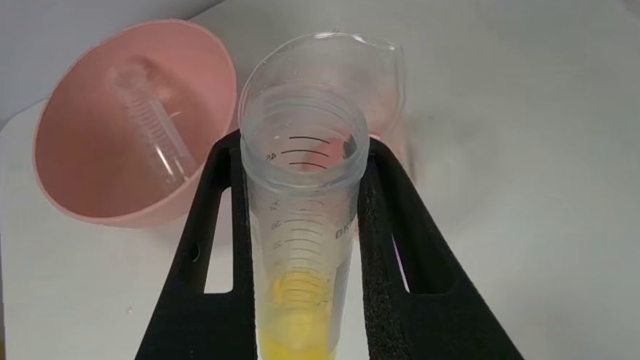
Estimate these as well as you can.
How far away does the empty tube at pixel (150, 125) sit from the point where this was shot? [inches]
It's about 12.8 in away.
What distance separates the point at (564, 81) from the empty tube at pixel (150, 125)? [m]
The distance is about 0.278 m.
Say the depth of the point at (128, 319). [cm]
Roughly 32.3 cm from the viewpoint.
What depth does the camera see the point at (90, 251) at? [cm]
It's roughly 35.1 cm from the lens.
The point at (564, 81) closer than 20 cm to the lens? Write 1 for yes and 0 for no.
0
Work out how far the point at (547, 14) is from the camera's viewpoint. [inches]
I'd say 13.5 in.
